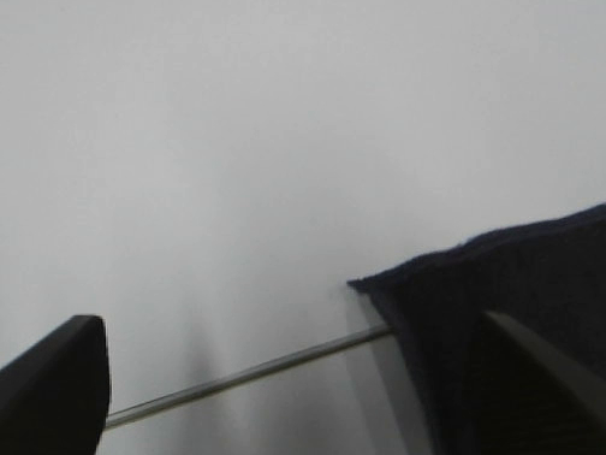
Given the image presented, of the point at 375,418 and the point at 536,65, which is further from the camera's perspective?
the point at 536,65

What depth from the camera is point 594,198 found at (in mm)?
211

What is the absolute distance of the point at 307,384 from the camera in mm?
191

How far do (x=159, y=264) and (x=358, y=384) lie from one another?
82mm

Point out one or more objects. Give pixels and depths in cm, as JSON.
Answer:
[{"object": "table", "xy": [229, 214], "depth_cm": 22.2}]

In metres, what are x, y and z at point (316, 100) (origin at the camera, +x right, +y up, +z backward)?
(0.006, 0.053, -0.244)

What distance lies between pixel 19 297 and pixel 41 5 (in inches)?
6.38

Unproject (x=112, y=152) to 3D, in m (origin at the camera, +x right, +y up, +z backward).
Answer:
(-0.079, 0.031, -0.242)

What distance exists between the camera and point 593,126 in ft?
0.74

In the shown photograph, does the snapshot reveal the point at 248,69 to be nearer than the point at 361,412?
No

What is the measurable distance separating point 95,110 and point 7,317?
9.5cm

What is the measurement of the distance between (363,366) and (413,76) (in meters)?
0.12

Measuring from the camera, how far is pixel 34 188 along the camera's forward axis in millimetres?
237

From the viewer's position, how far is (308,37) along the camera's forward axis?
0.26 m

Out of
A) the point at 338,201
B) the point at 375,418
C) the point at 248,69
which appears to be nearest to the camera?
the point at 375,418

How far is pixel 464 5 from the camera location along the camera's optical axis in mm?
263

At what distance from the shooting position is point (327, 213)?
218mm

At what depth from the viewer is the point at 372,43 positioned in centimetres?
25.7
